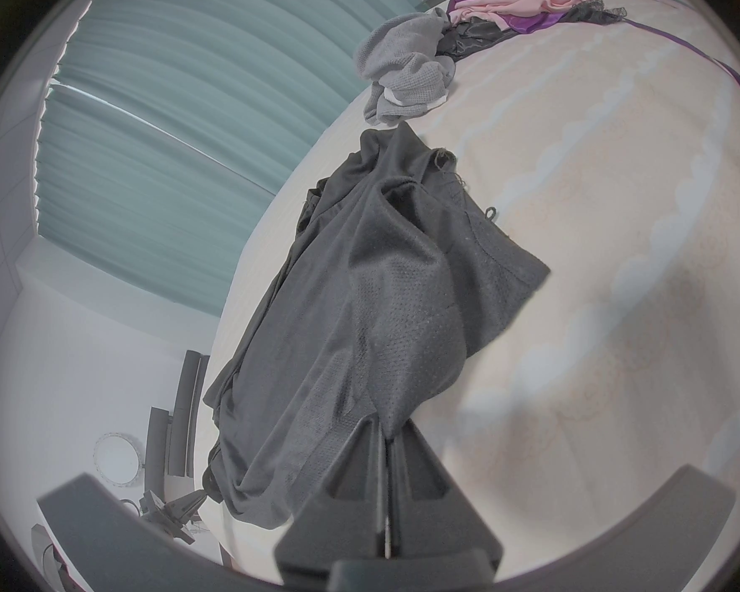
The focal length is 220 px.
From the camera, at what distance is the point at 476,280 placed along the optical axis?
98mm

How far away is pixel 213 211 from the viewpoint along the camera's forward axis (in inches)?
54.99

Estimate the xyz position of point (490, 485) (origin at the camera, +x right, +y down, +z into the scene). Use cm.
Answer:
(4.6, 7.4, 6.0)

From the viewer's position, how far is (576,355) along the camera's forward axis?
5.8 cm

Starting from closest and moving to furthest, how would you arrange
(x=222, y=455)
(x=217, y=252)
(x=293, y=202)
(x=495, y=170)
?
(x=495, y=170) < (x=222, y=455) < (x=293, y=202) < (x=217, y=252)

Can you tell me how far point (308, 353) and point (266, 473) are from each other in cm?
12.7

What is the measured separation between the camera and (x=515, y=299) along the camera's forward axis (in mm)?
81

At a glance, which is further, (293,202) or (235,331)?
(293,202)

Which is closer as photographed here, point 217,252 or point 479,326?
point 479,326

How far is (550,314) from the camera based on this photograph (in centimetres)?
7.0

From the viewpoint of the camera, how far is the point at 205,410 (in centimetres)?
54.7

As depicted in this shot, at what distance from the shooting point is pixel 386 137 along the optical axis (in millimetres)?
200

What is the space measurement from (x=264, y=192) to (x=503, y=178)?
5.517ft

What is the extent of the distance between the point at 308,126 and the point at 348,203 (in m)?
1.380

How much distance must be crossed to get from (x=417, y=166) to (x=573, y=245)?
0.124m

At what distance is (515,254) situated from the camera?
0.086m

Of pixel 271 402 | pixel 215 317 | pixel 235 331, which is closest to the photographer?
pixel 271 402

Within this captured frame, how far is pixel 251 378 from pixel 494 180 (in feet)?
1.126

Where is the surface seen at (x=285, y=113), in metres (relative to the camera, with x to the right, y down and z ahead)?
(-0.521, -1.106, 1.044)

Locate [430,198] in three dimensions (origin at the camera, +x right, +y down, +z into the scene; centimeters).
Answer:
(3.7, -6.0, 12.4)

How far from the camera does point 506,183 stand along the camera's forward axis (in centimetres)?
10.6

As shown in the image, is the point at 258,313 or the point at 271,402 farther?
the point at 258,313

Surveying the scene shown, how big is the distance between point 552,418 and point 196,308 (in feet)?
9.450
